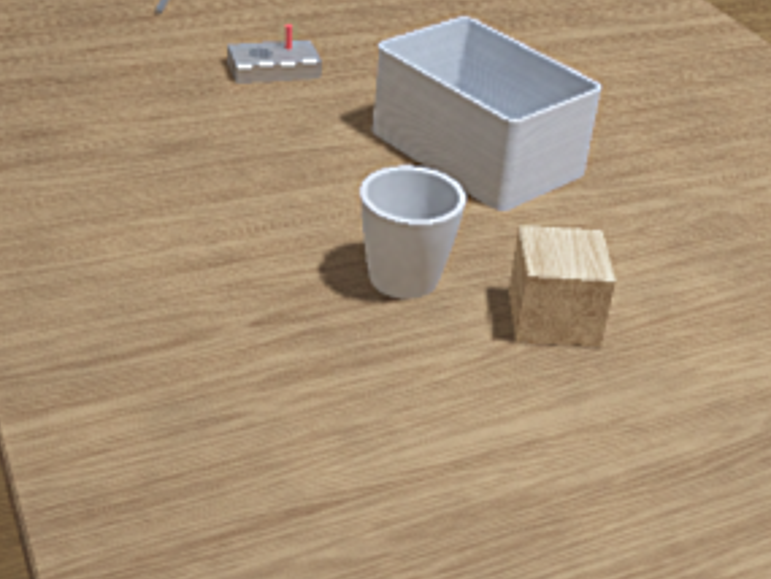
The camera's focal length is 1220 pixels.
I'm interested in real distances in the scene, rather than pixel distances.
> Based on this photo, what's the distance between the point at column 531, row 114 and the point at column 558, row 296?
About 15.7 cm
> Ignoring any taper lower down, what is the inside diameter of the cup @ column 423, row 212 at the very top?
About 5.7 cm
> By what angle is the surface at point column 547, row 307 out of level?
About 90°
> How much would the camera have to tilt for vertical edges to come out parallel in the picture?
About 37°
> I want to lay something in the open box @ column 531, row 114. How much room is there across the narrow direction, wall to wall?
About 9.0 cm
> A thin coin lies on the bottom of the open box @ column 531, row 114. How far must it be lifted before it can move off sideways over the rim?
About 6.9 cm
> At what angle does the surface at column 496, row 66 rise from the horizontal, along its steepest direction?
About 90°
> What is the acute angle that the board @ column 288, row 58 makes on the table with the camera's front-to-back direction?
About 70°
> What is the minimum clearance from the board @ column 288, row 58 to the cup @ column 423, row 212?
About 24.2 cm
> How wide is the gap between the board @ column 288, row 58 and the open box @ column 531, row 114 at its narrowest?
About 8.4 cm
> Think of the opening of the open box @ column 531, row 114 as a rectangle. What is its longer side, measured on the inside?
About 13.5 cm
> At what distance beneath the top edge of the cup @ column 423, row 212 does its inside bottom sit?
About 5.8 cm
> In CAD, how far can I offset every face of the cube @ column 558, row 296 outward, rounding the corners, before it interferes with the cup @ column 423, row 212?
About 3.5 cm
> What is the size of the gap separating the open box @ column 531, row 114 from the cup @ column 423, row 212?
About 7.5 cm
